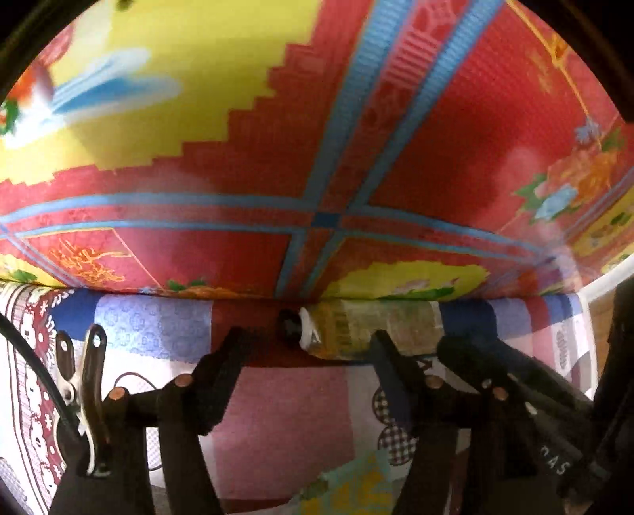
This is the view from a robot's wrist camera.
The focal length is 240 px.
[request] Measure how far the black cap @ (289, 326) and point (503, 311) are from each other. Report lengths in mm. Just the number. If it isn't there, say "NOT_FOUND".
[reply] 203
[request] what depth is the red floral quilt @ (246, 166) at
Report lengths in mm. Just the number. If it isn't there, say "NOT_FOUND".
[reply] 50
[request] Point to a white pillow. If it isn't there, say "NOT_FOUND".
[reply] NOT_FOUND
